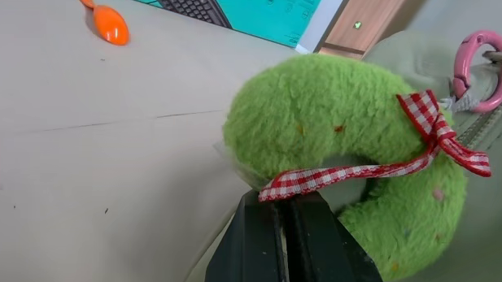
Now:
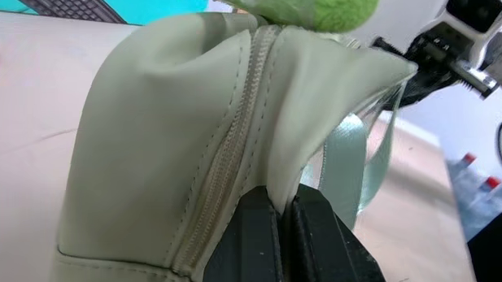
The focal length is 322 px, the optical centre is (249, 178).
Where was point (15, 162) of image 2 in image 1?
[137, 132]
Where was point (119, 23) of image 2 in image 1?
[225, 27]
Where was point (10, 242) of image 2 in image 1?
[130, 201]
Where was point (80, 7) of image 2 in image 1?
[198, 7]
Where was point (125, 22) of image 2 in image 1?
[231, 27]
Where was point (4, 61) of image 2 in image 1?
[134, 42]
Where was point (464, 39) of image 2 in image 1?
out of view
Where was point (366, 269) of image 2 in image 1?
on the gripper
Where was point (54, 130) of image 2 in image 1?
[169, 111]
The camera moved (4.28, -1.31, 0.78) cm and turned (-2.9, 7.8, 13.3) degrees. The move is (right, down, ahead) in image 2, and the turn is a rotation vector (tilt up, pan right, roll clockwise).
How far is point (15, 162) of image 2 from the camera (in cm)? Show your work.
Match in image 1: (137, 132)
Lens distortion: too large to triangulate
Depth by eye: about 23.7 cm
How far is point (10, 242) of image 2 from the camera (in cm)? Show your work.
Match in image 1: (130, 201)
Lens distortion: too large to triangulate
Depth by eye: about 18.6 cm
